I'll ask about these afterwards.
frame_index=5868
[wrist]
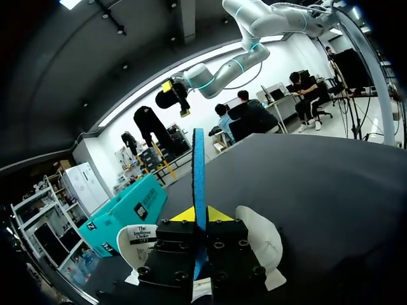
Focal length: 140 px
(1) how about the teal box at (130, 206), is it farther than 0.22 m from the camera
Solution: Yes.
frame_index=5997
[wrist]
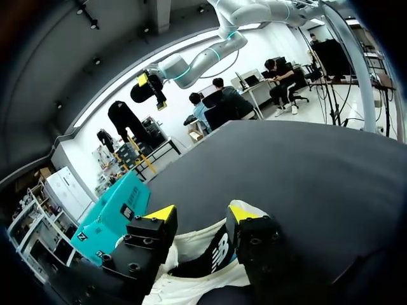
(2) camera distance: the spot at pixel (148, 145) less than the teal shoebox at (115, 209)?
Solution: No.
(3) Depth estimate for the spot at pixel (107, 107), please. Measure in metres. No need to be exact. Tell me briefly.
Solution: Roughly 2.6 m from the viewpoint.
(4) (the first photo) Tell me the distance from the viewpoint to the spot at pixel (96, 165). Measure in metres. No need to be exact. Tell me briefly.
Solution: Roughly 2.6 m.
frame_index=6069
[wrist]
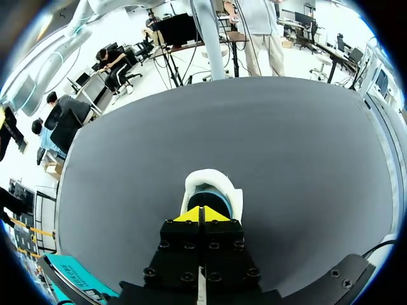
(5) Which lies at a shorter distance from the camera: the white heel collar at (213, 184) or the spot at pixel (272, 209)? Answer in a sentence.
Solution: The nearer one is the white heel collar at (213, 184).
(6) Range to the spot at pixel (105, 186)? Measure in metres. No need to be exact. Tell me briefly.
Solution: Somewhere near 0.3 m.
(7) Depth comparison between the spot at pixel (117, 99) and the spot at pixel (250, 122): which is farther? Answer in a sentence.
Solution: That would be the spot at pixel (117, 99).
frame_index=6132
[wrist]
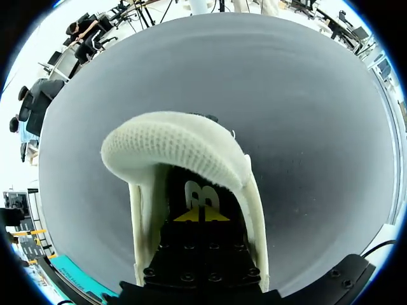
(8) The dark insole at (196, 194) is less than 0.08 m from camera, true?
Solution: No.
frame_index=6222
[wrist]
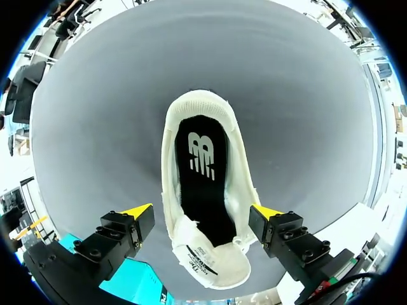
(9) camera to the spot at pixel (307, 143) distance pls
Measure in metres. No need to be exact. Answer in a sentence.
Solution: It's roughly 0.2 m from the lens.
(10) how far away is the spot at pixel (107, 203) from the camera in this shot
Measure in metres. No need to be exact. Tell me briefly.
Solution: Somewhere near 0.2 m.
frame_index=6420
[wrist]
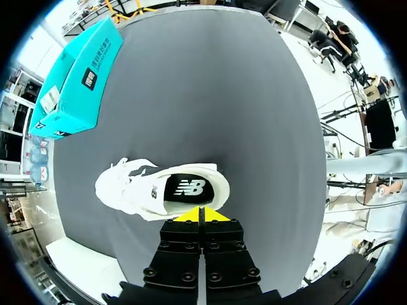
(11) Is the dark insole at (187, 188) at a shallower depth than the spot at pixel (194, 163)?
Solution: Yes.
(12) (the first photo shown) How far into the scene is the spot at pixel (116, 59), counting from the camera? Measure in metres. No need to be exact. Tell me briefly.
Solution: 1.9 m.
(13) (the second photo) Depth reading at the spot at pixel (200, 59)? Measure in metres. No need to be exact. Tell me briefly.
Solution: Roughly 0.5 m from the viewpoint.
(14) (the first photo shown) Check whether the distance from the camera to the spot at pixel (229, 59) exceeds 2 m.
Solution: Yes.
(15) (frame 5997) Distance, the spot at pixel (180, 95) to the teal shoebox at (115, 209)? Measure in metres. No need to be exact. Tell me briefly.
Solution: Just about 3.1 m.
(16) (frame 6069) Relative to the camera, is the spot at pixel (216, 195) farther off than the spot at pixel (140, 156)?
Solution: No.
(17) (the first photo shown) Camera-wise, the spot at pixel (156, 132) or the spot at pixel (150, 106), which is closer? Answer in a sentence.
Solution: The spot at pixel (156, 132) is nearer.
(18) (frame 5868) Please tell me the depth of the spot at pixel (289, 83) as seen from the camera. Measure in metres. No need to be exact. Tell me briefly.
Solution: Roughly 3.0 m from the viewpoint.
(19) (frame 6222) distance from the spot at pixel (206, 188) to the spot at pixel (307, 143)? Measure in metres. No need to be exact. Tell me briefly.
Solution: Roughly 0.2 m in a straight line.
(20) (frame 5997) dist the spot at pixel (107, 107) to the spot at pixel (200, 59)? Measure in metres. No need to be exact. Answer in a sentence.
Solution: That's roughly 3.2 m.
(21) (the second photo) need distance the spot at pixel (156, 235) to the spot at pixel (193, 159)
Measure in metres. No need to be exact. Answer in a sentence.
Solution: They're about 0.6 m apart.
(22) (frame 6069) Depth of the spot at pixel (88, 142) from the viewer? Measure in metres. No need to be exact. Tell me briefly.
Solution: Somewhere near 0.4 m.
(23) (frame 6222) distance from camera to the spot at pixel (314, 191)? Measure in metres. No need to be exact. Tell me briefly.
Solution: Depth: 0.2 m.
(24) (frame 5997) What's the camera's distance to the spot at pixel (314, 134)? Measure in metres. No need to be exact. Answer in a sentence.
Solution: The camera is 0.3 m from the spot at pixel (314, 134).
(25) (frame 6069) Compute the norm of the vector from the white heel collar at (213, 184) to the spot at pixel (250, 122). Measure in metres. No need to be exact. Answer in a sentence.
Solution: It's about 0.2 m.
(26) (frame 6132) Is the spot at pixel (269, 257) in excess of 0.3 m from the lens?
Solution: No.
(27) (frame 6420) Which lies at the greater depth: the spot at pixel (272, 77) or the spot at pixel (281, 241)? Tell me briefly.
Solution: Looks like the spot at pixel (272, 77).
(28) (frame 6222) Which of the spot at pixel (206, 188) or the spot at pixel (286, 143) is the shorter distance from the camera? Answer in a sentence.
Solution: The spot at pixel (206, 188) is in front.
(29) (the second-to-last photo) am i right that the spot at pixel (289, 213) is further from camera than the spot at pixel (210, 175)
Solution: No.
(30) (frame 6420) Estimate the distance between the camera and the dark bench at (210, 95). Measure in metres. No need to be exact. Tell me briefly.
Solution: 0.3 m, roughly.
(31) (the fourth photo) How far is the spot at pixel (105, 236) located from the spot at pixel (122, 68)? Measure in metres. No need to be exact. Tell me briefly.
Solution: Looks like 0.3 m.
